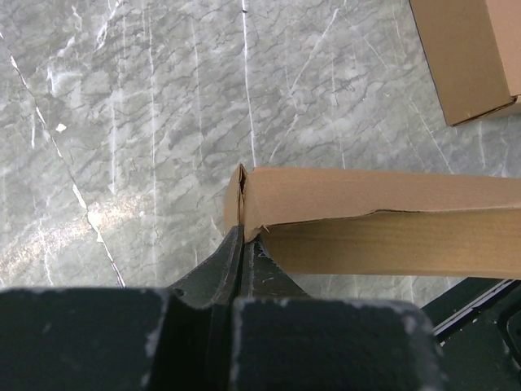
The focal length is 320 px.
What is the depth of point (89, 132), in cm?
23.1
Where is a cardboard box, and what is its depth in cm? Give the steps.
Position in the image: (445, 231)
Opposite edges: (371, 273), (374, 171)
Span in the image = √((374 - 371)² + (273 - 171)²) = 102 px
Real span ≈ 5.6 cm
Depth = focal length · real span / span in the image = 320 · 5.6 / 102 = 17.6 cm
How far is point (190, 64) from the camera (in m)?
0.250
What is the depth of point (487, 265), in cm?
18.3
